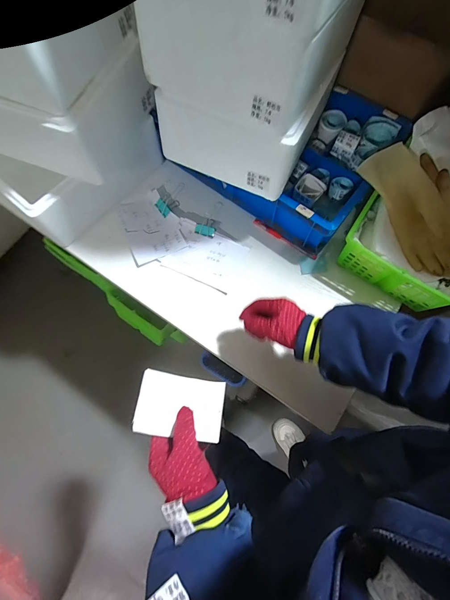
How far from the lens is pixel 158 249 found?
2.018 ft

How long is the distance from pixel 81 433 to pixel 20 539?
0.386 m

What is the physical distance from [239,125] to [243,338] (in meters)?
0.343

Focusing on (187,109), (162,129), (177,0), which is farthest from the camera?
(162,129)

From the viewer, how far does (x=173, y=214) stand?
2.066ft

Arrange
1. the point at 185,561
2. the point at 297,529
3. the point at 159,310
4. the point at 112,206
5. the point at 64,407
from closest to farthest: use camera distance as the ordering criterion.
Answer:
1. the point at 185,561
2. the point at 297,529
3. the point at 159,310
4. the point at 112,206
5. the point at 64,407

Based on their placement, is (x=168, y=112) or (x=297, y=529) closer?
(x=297, y=529)

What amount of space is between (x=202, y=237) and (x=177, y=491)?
445 millimetres

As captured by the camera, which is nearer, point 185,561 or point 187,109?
point 185,561

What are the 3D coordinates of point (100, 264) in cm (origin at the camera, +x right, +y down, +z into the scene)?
(-24.5, -6.9, 59.8)

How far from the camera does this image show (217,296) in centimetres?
58.8

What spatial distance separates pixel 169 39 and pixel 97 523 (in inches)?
55.30

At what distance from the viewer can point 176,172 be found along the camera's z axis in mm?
674

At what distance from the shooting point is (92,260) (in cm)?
60.0

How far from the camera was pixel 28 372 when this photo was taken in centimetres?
128.4

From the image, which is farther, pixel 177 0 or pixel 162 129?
pixel 162 129

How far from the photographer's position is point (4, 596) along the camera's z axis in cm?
93.8

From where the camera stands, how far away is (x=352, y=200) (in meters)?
0.552

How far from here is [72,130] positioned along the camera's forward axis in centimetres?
42.0

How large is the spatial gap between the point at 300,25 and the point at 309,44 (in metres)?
0.025

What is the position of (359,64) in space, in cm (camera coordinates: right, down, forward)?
(25.9, -45.3, 58.6)

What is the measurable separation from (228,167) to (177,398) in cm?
36.9

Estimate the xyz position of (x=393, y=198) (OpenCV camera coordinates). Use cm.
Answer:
(29.6, -17.8, 53.4)
